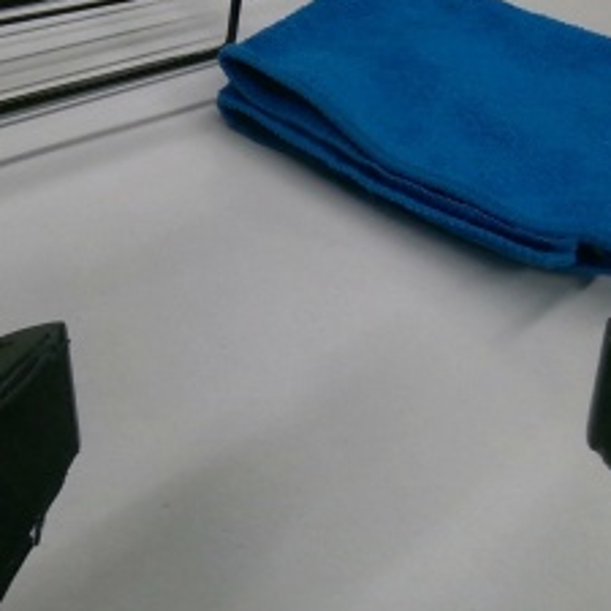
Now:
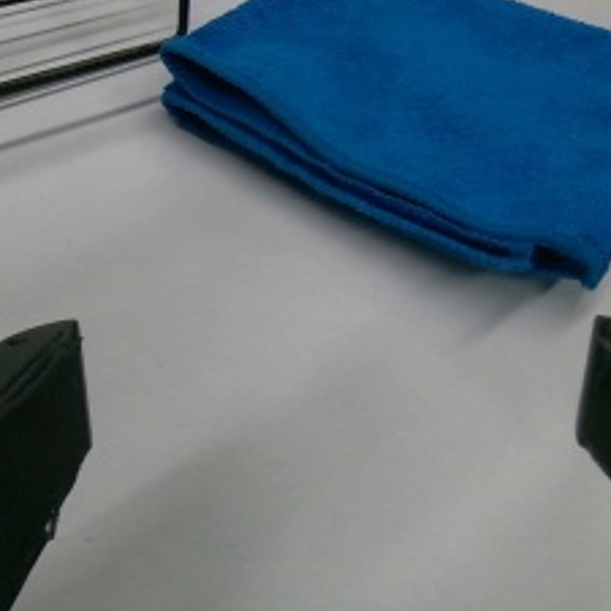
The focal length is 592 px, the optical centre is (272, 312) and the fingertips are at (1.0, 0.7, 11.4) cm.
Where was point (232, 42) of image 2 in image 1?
[283, 49]
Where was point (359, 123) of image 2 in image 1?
[405, 127]
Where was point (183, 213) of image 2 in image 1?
[237, 209]
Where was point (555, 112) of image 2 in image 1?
[588, 120]
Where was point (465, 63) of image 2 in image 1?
[502, 73]
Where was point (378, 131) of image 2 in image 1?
[423, 135]
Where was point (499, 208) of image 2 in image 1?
[541, 207]
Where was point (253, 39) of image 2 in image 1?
[302, 47]
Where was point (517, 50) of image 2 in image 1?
[550, 62]
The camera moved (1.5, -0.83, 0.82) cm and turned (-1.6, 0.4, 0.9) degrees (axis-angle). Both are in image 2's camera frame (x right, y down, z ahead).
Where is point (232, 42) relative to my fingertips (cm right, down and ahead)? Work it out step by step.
In image 1: (283, 49)
Lens distortion: small
Corrected for the turn = (283, 49) rotated by (1.6, -0.4, -0.9) degrees = (275, 29)
Shift in x = 275 - 232 = 43 px
Pixels from centre = 275 - 272 = 3 px
Depth = (focal length × move right - pixels from centre × move ahead) / shift = (592 × 1.5 - 3 × 0.82) / 43 = (888 - 2.46) / 43 = 885.54 / 43 = 20.6 cm
Right of the camera = (x - centre x) × depth / focal length = (232 - 272) × 20.6 / 592 = -1.4 cm
Down from the camera = (y - centre y) × depth / focal length = (42 - 312) × 20.6 / 592 = -9.4 cm
From the fingertips = (right, down, depth) - fingertips = (-1.4, -9.4, 20.6) - (1.0, 0.7, 11.4) = (-2.4, -10.1, 9.2) cm
Between the fingers? no
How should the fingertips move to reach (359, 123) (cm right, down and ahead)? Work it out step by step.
In image 1: (405, 127)
Lens distortion: small
Corrected for the turn = (405, 127) rotated by (1.6, -0.4, -0.9) degrees = (399, 107)
Shift in x = 399 - 359 = 40 px
Pixels from centre = 399 - 272 = 127 px
Depth = (focal length × move right - pixels from centre × move ahead) / shift = (592 × 1.5 - 127 × 0.82) / 40 = (888 - 104.14) / 40 = 783.86 / 40 = 19.6 cm
Right of the camera = (x - centre x) × depth / focal length = (359 - 272) × 19.6 / 592 = 2.9 cm
Down from the camera = (y - centre y) × depth / focal length = (123 - 312) × 19.6 / 592 = -6.3 cm
From the fingertips = (right, down, depth) - fingertips = (2.9, -6.3, 19.6) - (1.0, 0.7, 11.4) = (1.9, -7.0, 8.2) cm
Between the fingers? no
